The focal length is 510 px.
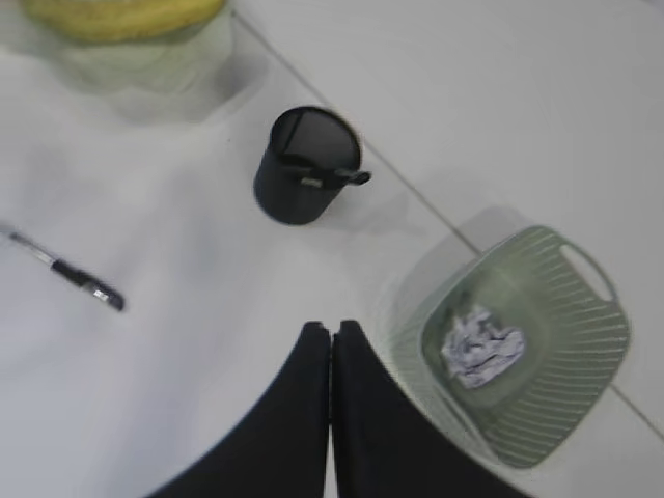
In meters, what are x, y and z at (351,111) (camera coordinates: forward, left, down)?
(0.592, -0.020, -0.137)

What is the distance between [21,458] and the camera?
39.6 cm

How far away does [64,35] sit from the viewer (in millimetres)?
507

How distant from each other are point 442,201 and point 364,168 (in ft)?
0.323

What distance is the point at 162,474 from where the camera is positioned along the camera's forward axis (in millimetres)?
419

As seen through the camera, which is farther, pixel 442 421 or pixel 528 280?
pixel 528 280

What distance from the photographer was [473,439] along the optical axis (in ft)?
1.357

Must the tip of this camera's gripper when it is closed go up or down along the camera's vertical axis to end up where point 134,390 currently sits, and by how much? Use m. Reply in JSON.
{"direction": "down", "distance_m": 0.111}

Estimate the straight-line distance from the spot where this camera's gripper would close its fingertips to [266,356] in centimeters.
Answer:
36.8

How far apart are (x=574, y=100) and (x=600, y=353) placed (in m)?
0.363

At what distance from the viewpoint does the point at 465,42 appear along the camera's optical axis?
2.229 feet

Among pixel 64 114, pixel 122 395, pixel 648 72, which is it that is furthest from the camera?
pixel 648 72

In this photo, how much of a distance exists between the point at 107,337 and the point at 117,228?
0.327 ft

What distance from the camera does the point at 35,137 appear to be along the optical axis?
0.482m

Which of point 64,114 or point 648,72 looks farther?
point 648,72

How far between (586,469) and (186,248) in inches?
18.09

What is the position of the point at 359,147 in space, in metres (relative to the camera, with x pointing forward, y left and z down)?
(0.456, -0.023, -0.073)

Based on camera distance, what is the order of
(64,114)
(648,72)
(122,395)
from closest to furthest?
(122,395) < (64,114) < (648,72)

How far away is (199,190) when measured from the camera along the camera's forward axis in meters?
0.508

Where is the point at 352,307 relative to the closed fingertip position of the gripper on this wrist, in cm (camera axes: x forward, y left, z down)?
(39.0, -1.9, 5.3)

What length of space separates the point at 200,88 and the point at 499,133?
0.364m

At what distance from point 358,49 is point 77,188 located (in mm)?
358

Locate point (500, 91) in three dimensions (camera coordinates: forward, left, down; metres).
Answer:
(0.666, -0.217, -0.179)

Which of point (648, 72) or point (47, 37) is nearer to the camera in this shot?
point (47, 37)

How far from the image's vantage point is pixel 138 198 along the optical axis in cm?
48.9

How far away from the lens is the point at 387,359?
19.87 inches

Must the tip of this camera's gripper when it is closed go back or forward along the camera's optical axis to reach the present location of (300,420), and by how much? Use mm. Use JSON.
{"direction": "back", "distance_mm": 44}
